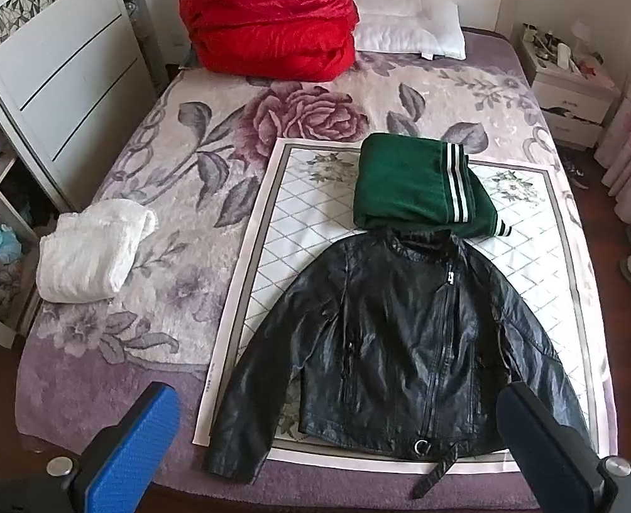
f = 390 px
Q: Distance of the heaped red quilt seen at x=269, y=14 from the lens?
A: about 112.8 cm
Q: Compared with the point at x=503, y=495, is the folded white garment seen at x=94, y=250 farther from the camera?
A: yes
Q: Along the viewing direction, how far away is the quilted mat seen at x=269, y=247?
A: about 91.9 cm
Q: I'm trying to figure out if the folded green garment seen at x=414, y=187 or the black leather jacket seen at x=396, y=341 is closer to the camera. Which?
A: the black leather jacket
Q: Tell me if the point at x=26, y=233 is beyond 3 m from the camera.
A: no
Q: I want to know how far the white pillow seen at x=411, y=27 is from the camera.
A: about 139.9 cm
